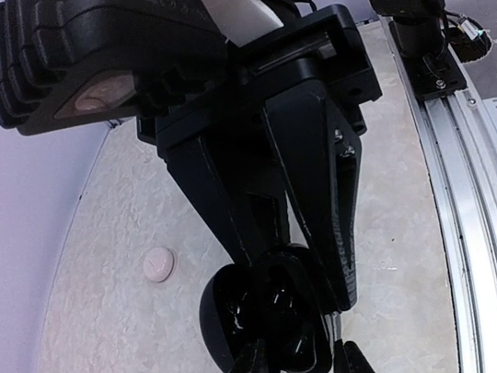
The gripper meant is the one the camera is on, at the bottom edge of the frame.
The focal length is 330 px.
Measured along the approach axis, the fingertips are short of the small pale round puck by 0.253 metres.
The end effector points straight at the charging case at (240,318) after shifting 0.019 metres left and 0.007 metres up.
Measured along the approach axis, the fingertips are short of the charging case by 0.009 metres.
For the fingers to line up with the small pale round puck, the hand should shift 0.179 metres left.
